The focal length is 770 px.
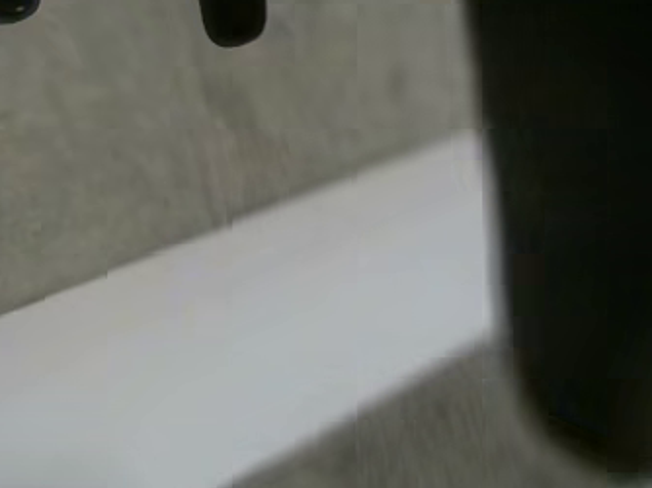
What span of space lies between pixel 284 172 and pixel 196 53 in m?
0.132

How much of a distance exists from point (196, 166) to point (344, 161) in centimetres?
15.2

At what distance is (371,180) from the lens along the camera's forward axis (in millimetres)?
701

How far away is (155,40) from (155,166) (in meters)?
0.102

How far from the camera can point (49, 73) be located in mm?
553

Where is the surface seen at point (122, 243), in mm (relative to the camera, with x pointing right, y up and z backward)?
(-165, 1, -605)

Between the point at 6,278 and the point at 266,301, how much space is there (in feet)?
0.715

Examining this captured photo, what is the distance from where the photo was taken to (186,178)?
2.068ft

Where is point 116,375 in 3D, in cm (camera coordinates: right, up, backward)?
(-11.7, -7.3, -41.8)

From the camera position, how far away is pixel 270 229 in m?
0.619

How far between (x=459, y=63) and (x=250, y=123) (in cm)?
24.8

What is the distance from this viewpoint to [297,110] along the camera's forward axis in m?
0.684

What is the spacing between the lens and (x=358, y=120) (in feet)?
2.373

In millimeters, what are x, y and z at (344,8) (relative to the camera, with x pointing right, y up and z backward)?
(16, 214, -697)

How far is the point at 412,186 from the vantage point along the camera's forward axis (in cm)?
65.1

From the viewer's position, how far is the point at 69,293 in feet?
1.878

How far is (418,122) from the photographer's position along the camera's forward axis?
30.16 inches

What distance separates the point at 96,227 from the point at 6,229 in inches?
2.76
